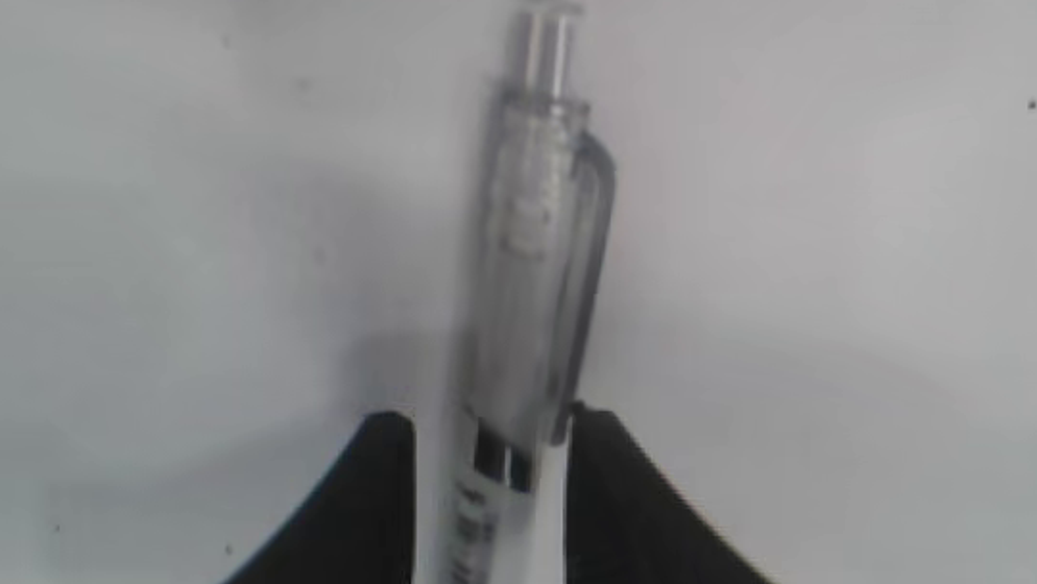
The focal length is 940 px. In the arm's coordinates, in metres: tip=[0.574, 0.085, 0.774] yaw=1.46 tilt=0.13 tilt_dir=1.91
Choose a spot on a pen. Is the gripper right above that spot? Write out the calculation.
Pen: pixel (525, 319)
Where the gripper would land: (488, 459)
Error right in the picture ≈ 0.004 m
Error up in the picture ≈ 0.020 m
Picture right, in the arm's axes = (cos(yaw), sin(yaw)) = (cos(1.46), sin(1.46)) = (0.111, 0.994)
Picture up, in the arm's axes = (-sin(yaw), cos(yaw)) = (-0.994, 0.111)
Move = error right * picture right + error up * picture up = 0.004 * (0.111, 0.994) + 0.020 * (-0.994, 0.111) = (-0.019, 0.006) m
Goal = tip + move = (0.574, 0.085) + (-0.019, 0.006) = (0.555, 0.091) m
Distance to move = sqrt((-0.019)^2 + 0.006^2) = 0.01992 m
Lined up (within 0.02 m)? 0.01992 < 0.02, so yes
